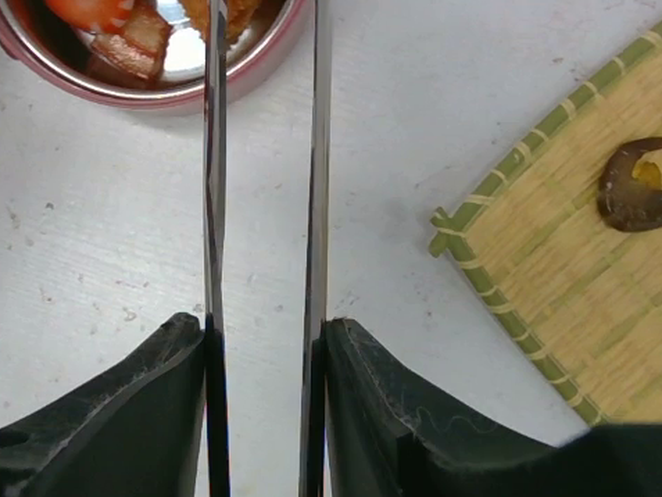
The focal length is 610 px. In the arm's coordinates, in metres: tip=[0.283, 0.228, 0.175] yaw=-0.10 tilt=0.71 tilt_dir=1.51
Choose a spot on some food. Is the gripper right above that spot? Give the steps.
Food: pixel (640, 207)
Spot straight below the gripper: (279, 233)
Offset right in the picture ≈ 0.178 m
Offset up in the picture ≈ 0.016 m
Picture right, in the arm's axes = (cos(yaw), sin(yaw)) = (cos(-0.10), sin(-0.10)) = (0.995, -0.100)
Picture up, in the arm's axes = (-sin(yaw), cos(yaw)) = (0.100, 0.995)
Move = offset right × picture right + offset up × picture up = 0.178 × (0.995, -0.100) + 0.016 × (0.100, 0.995) = (0.179, -0.002) m
New position = tip + move = (0.283, 0.228) + (0.179, -0.002) = (0.462, 0.226) m
Distance to move = √(0.179² + (-0.002)²) = 0.179 m
Lined up (within 0.02 m)? 0.179 ≥ 0.02, so no
